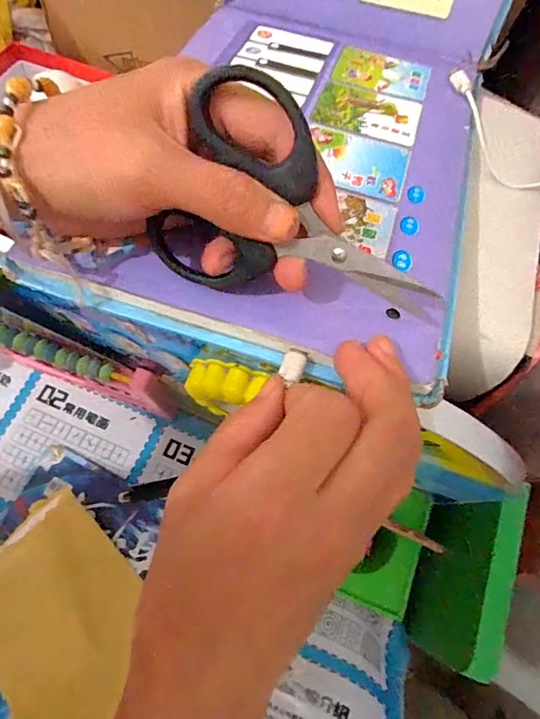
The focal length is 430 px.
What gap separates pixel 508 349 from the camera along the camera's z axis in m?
0.271

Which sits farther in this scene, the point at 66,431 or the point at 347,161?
the point at 66,431

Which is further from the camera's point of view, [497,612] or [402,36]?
[402,36]

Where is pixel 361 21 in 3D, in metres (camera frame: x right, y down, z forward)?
(0.069, -0.254, 0.325)

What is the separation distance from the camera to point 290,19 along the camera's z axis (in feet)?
1.103

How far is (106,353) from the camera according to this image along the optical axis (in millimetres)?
315

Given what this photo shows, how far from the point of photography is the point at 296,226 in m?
0.164

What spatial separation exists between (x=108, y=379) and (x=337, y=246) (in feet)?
0.755

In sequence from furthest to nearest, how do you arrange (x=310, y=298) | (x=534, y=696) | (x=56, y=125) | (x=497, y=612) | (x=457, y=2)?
(x=534, y=696)
(x=457, y=2)
(x=497, y=612)
(x=310, y=298)
(x=56, y=125)

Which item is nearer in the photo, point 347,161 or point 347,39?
point 347,161

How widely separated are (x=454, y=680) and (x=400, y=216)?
0.500 meters

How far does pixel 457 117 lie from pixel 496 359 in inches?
6.45

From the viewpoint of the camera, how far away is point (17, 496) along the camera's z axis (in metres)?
0.395

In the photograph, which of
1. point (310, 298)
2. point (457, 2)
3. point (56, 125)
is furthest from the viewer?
point (457, 2)

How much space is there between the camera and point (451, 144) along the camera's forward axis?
0.273 metres

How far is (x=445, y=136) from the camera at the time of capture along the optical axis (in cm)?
27.6

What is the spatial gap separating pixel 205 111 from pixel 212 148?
0.013 m

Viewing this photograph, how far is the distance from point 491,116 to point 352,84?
113 millimetres

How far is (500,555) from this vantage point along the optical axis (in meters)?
0.262

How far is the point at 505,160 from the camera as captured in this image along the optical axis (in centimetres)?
31.0

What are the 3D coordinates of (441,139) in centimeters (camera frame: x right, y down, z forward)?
(10.9, -14.0, 27.4)

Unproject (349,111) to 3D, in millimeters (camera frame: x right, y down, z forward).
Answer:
(52, -161, 280)

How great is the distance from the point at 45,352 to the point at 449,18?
38.9 centimetres
